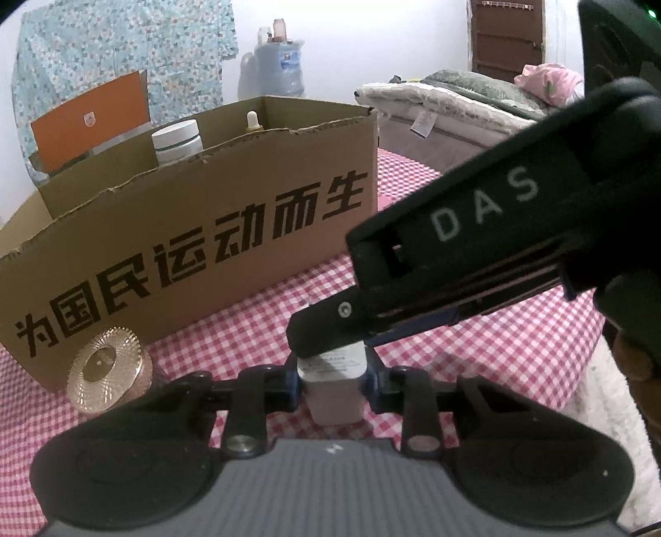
* **point (x=72, y=295)/point (x=325, y=511) closer to camera:** point (x=325, y=511)
* **camera range to point (x=339, y=220) (cm):** 22.0
* **less depth (point (x=306, y=207) vs point (x=326, y=314)):** point (x=326, y=314)
* **distance camera to point (x=95, y=334) (cm):** 15.3
* **range point (x=326, y=314) to point (x=306, y=207) (cm):** 11.5
* **direct distance point (x=139, y=171)–point (x=339, y=220) (cm):** 24.3
